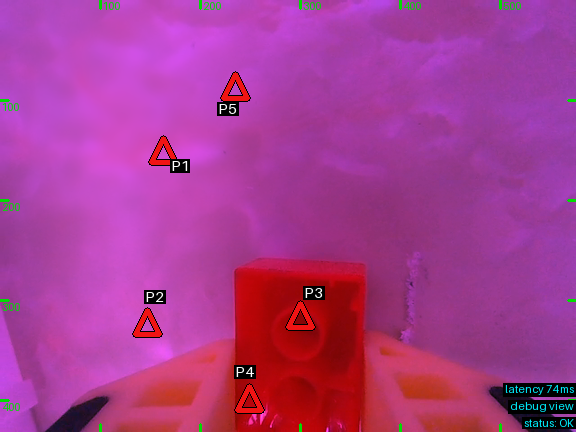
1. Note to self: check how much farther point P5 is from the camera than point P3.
29 millimeters
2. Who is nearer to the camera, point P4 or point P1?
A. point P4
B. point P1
A
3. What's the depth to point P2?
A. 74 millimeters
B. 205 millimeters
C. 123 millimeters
C
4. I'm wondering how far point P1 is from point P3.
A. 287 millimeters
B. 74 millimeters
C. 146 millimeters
B
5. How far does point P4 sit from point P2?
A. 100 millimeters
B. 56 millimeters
B
